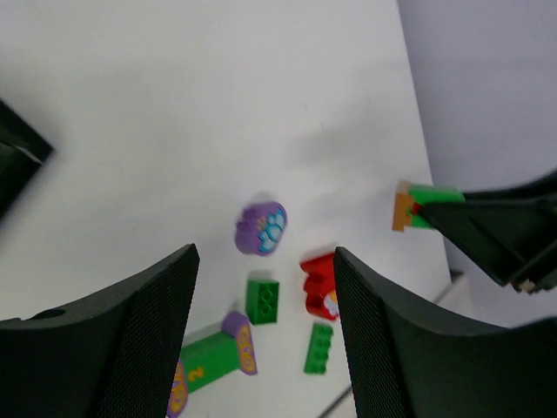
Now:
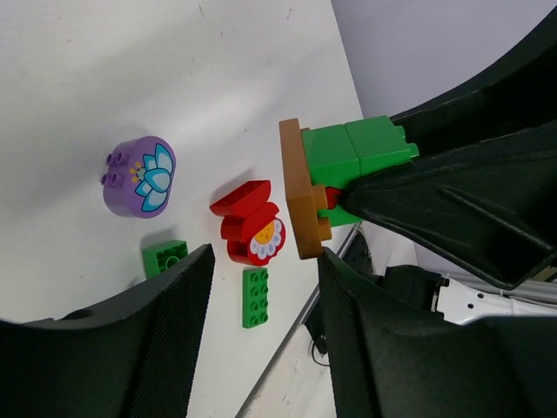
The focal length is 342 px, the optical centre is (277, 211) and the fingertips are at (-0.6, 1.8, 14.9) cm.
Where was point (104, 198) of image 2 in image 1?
[235, 237]
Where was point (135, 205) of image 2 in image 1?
[255, 245]
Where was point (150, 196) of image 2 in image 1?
[266, 242]
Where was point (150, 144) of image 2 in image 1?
[274, 207]
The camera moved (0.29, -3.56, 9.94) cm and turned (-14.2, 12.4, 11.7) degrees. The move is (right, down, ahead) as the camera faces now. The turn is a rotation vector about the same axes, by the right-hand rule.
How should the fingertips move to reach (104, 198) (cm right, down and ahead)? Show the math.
In image 1: (235, 237)
Lens distortion: small
Without the rotation = (235, 237) rotated by (14.2, -12.4, -11.7) degrees = (154, 168)
Parallax in x = 154 - 104 = 50 px
Pixels from centre = 154 - 277 = -123 px
Depth = (focal length * move right - pixels from centre * move ahead) / parallax = (342 * 0.29 - (-123) * 9.94) / 50 = (99.18 - (-1222.62)) / 50 = 1321.8 / 50 = 26.4 cm
Right of the camera = (x - centre x) * depth / focal length = (104 - 277) * 26.4 / 342 = -13.4 cm
Down from the camera = (y - centre y) * depth / focal length = (198 - 211) * 26.4 / 342 = -1.0 cm
From the fingertips = (right, down, depth) - fingertips = (-13.4, -1.0, 26.4) - (-0.6, 1.8, 14.9) = (-12.8, -2.8, 11.5) cm
Between the fingers? no
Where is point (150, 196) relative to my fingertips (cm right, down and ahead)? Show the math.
In image 1: (266, 242)
Lens distortion: small
Without the rotation = (266, 242) rotated by (14.2, -12.4, -11.7) degrees = (188, 166)
Parallax in x = 188 - 150 = 38 px
Pixels from centre = 188 - 277 = -89 px
Depth = (focal length * move right - pixels from centre * move ahead) / parallax = (342 * 0.29 - (-89) * 9.94) / 38 = (99.18 - (-884.66)) / 38 = 983.84 / 38 = 25.9 cm
Right of the camera = (x - centre x) * depth / focal length = (150 - 277) * 25.9 / 342 = -9.6 cm
Down from the camera = (y - centre y) * depth / focal length = (196 - 211) * 25.9 / 342 = -1.1 cm
From the fingertips = (right, down, depth) - fingertips = (-9.6, -1.1, 25.9) - (-0.6, 1.8, 14.9) = (-9.0, -2.9, 11.0) cm
Between the fingers? no
